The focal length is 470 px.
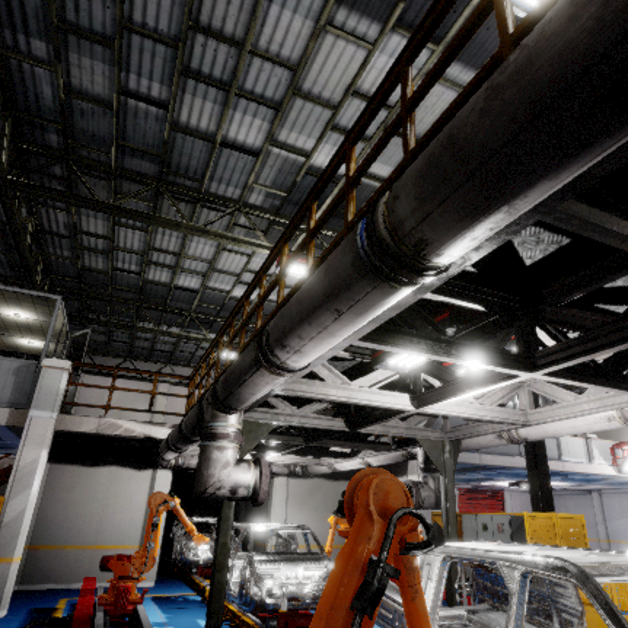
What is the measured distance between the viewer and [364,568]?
2.35m

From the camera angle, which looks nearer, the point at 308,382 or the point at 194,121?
the point at 308,382

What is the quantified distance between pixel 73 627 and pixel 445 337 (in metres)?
7.07

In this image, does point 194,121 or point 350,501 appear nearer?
point 350,501

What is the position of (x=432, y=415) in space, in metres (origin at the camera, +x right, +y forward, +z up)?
(2.22, 8.55, -1.90)

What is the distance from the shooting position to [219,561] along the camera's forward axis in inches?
252

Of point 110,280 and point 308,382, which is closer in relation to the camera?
point 308,382

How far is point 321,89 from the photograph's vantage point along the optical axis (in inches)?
334

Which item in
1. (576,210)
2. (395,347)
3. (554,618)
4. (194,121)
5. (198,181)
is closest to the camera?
(576,210)

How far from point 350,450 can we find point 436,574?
26.7 feet

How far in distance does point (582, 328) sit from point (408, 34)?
225 inches

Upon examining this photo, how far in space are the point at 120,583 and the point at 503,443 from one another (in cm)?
768

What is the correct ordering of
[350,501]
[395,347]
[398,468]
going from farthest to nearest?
1. [398,468]
2. [395,347]
3. [350,501]

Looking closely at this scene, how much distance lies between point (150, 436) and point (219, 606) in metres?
6.81

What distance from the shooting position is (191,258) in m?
14.4

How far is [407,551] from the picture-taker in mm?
2730

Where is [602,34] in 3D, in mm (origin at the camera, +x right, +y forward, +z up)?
(803, 1246, 777)

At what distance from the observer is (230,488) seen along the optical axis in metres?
5.75

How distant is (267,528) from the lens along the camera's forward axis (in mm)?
9974

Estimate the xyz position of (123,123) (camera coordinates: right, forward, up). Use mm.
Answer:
(-3784, 9594, 3821)

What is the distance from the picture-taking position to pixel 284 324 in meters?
3.52

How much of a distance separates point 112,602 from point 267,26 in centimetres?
1068

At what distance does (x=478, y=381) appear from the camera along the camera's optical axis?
513 centimetres
